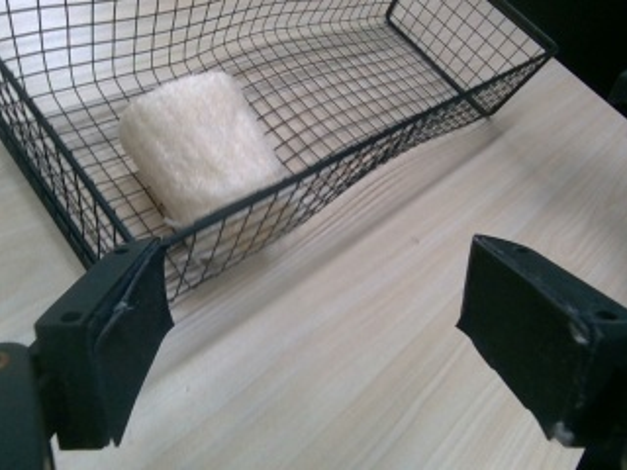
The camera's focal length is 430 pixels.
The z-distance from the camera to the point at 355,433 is 20.8 cm.
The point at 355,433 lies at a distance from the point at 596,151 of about 40.6 cm.
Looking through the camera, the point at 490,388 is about 25.3 cm away.
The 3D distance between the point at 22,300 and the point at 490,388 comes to 25.0 cm.
